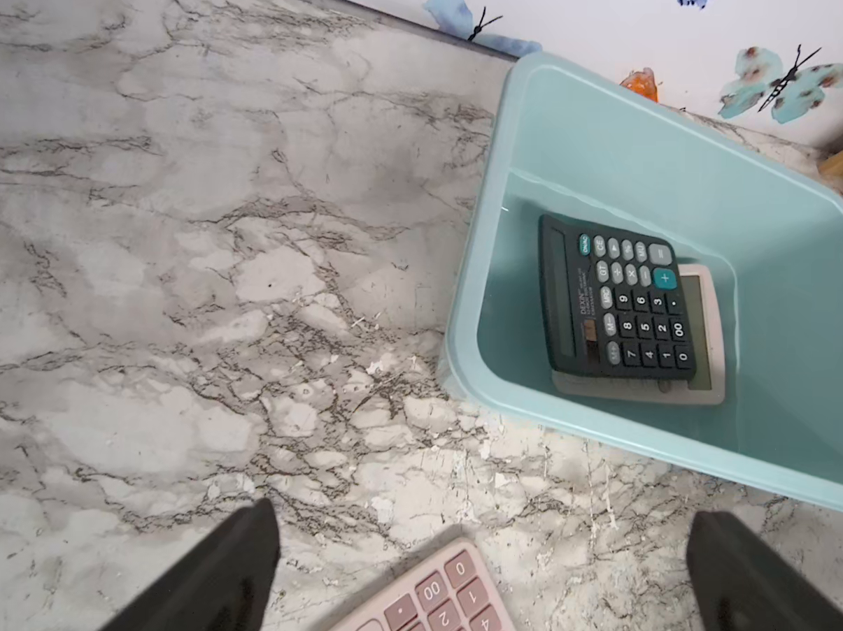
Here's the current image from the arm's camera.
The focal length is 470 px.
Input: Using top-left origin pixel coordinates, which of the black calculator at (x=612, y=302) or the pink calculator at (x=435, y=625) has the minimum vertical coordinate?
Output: the black calculator
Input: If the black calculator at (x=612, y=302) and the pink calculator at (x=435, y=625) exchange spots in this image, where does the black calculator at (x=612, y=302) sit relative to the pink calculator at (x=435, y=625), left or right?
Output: left
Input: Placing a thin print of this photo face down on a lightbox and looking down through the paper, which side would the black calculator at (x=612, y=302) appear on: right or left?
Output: left
